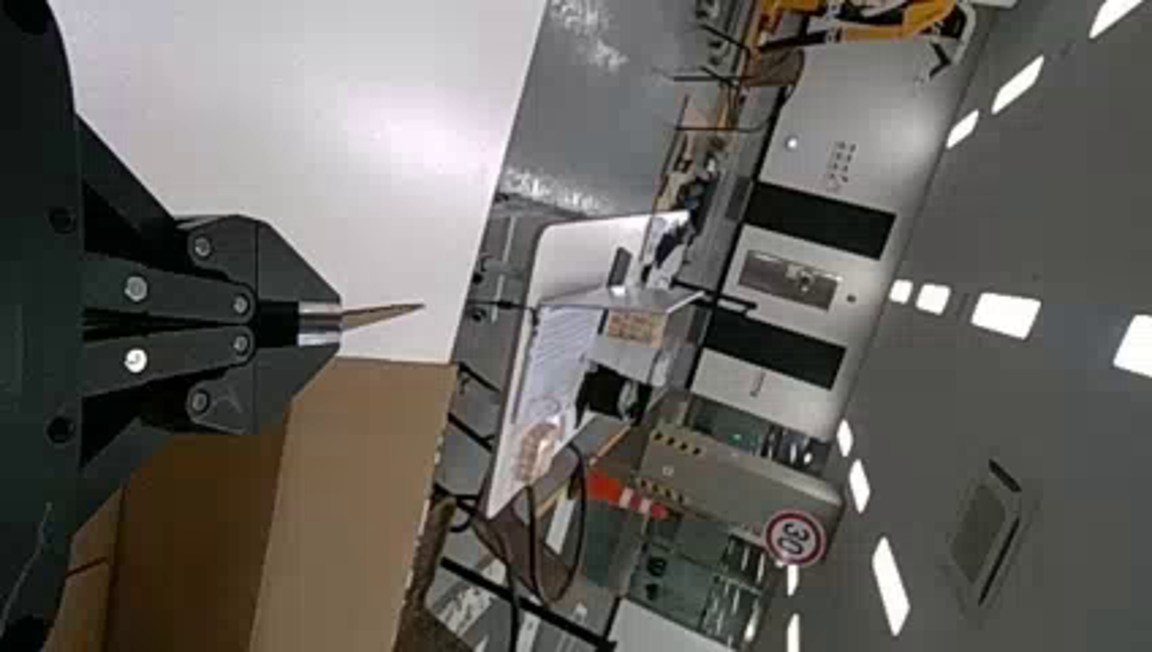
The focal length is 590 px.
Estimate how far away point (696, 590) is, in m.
11.920
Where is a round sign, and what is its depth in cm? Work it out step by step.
Pixel: (797, 541)
Edge pixels: (767, 539), (824, 539)
Apparent size = 824 - 767 = 57 px
Real size ≈ 42.7 cm
Distance from the camera = focal length · real size / apparent size = 590 · 42.7 / 57 = 442.0 cm
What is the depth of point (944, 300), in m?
6.404
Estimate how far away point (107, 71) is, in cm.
26.3
